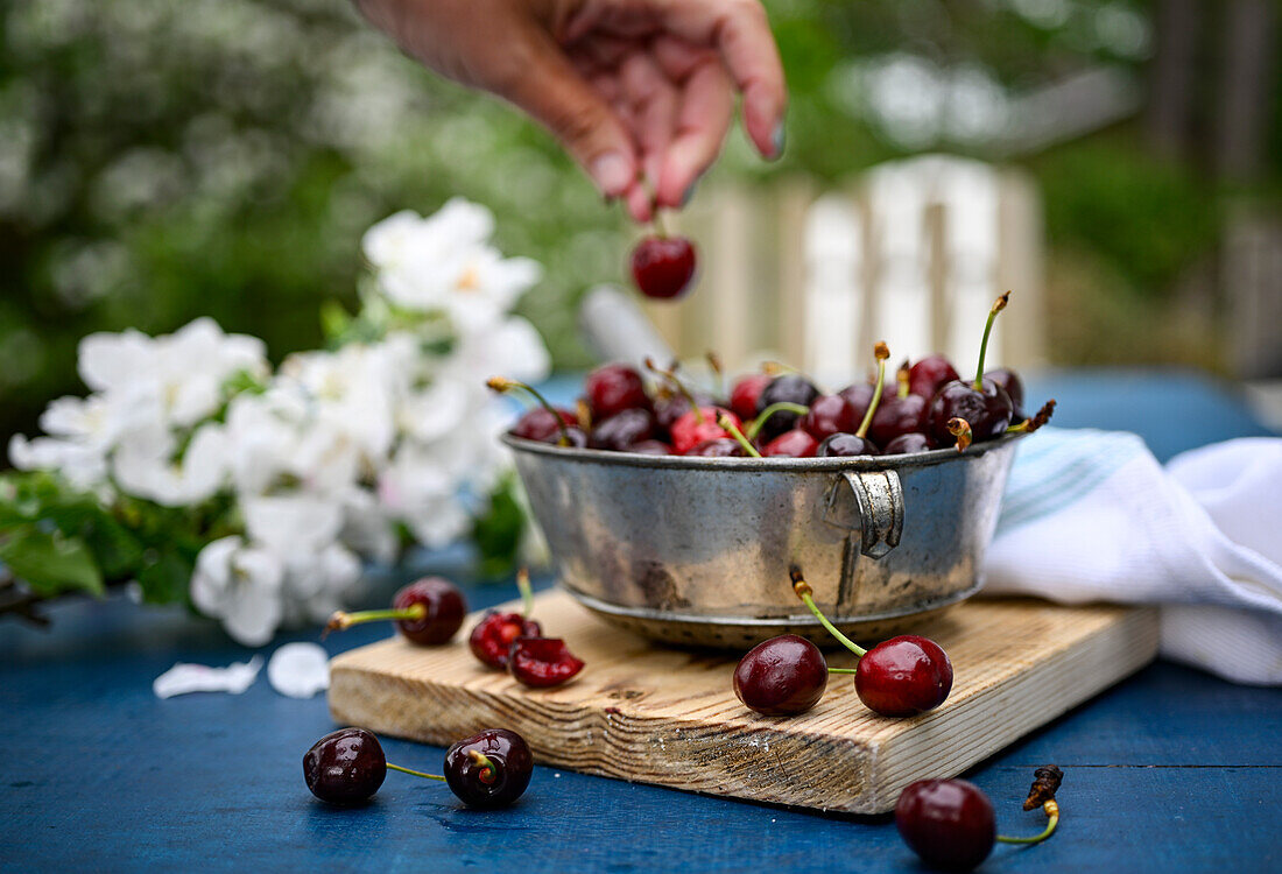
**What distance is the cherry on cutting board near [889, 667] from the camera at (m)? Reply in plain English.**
Measured from the camera, the cherry on cutting board near [889, 667] is 0.522 meters away.

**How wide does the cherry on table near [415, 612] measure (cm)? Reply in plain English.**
The cherry on table near [415, 612] measures 2.1 centimeters across.

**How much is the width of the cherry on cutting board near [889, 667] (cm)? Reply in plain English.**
In reality, the cherry on cutting board near [889, 667] is 2.4 centimeters wide.

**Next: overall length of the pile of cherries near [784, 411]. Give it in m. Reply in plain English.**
Based on the photo, the length of the pile of cherries near [784, 411] is estimated at 0.172 meters.

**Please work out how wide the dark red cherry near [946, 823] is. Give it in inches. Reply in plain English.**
A gripper closing on the dark red cherry near [946, 823] needs an opening of about 0.9 inches.

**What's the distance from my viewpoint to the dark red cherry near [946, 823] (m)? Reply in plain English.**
Seen from the camera, the dark red cherry near [946, 823] lies at a depth of 0.477 meters.

